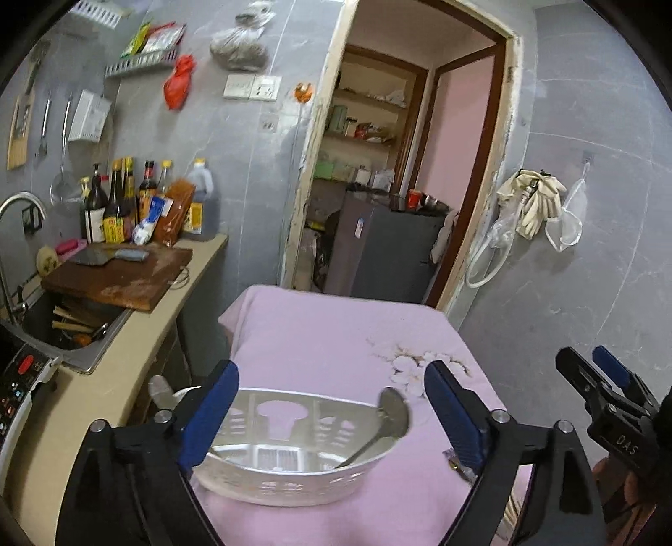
The depth of the pink floral tablecloth near (336,336) is 48.6 cm.
Looking at the counter near (126,336) and the wooden board near (122,282), what sits nearer the lens is the counter.
The 3D distance between the white slotted basket near (294,487) and the pink floral tablecloth near (336,336) comes to 32.8 cm.
